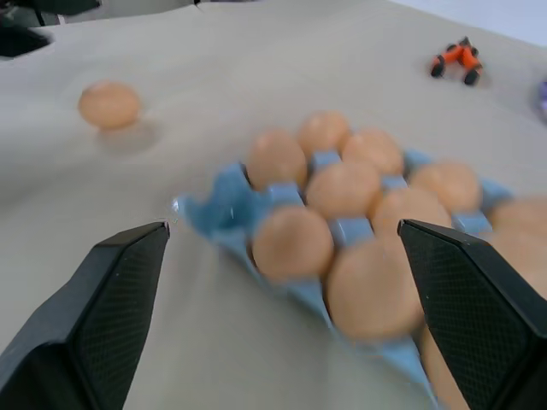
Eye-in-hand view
**How wide is the loose egg from the gripper's point of view?
A: 8 cm
B: 13 cm
C: 5 cm**
C

**From this vantage point, how far off is the carton?
A: 36 cm
B: 61 cm
C: 22 cm**
C

